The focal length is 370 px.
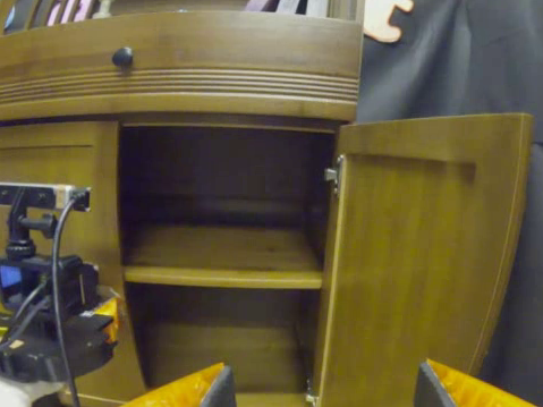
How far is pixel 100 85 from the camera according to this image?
38.2cm

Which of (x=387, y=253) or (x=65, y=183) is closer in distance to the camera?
(x=387, y=253)

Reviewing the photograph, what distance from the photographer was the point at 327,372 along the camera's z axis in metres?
0.458

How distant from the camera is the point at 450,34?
39.04 inches

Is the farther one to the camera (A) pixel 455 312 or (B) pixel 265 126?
(B) pixel 265 126

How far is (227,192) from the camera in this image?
2.627 feet

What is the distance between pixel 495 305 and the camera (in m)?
0.169

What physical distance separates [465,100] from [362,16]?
2.658ft

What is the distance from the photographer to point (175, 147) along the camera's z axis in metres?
0.773

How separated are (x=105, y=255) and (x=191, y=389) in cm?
36.0

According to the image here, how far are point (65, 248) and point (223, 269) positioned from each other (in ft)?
0.744

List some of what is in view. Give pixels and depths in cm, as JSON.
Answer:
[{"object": "bare wooden shelf", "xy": [222, 257], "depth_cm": 55.2}]

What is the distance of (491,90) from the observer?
2.915 feet

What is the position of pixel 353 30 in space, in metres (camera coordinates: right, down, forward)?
(0.092, -0.245, 0.391)

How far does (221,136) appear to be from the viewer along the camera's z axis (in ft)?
2.559

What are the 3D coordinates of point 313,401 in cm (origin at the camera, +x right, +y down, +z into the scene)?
(5.7, 35.8, 49.4)

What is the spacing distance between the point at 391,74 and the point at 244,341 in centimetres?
91.6

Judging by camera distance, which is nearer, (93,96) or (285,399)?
(93,96)
